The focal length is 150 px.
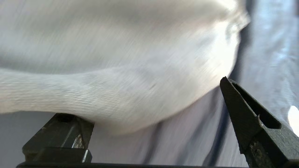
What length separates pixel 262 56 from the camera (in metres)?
0.311
